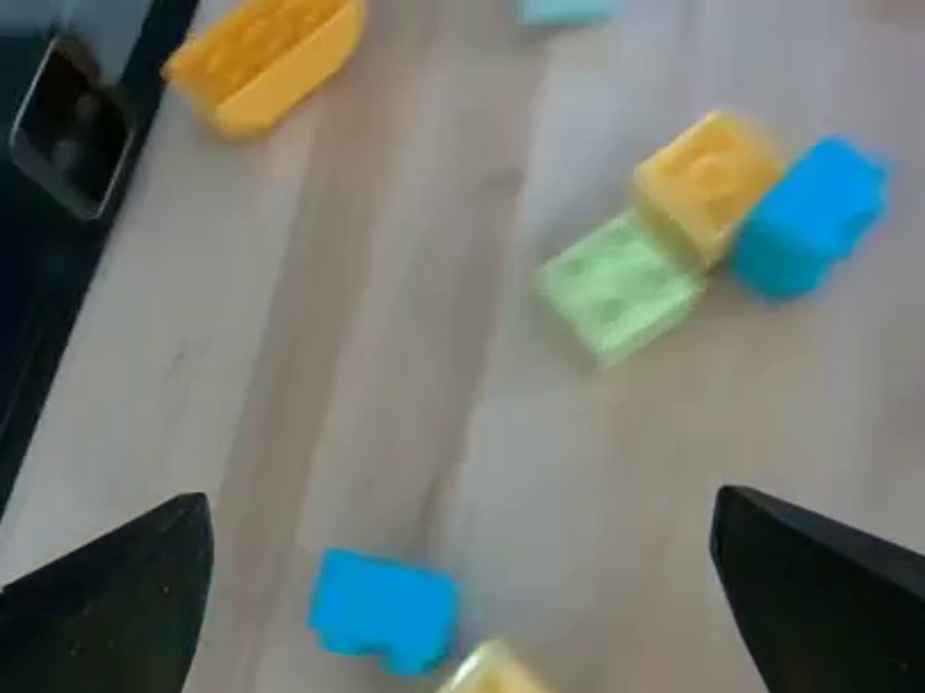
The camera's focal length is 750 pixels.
Which side of the image, left or right, is nearer to the yellow block at column 256, row 64?
=> left
If you stood in front of the camera looking at it, would the yellow block at column 256, row 64 be on your right?
=> yes
In a frame centered on the lime green block at column 620, row 286 with image x pointing right, is the x coordinate of the blue block at column 381, row 612 positive or negative?
=> negative
Someone behind the camera is looking at the lime green block at column 620, row 286. Which way should they turn their head to see the blue block at column 381, row 612, left or right?
=> left
After rotating the image 180 degrees, would the yellow block at column 256, row 64 be shown lower than the lime green block at column 620, row 286?
=> yes
